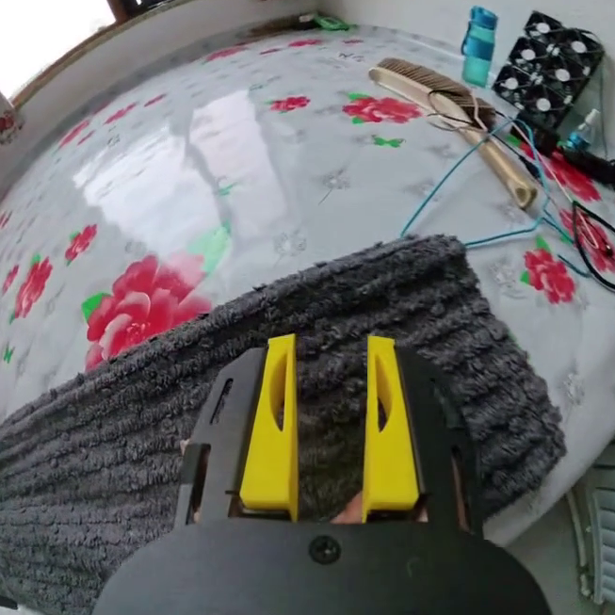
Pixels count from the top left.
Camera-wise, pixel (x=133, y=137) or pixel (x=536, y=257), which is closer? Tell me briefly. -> Should be pixel (x=536, y=257).
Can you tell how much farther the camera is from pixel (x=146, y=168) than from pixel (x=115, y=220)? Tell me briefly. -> Depth difference is 6.6 cm.
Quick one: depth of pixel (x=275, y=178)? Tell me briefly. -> 38.9 cm.
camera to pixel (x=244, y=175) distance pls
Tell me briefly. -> 40.3 cm.
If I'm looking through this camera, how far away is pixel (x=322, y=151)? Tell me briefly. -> Roughly 41.2 cm from the viewpoint.
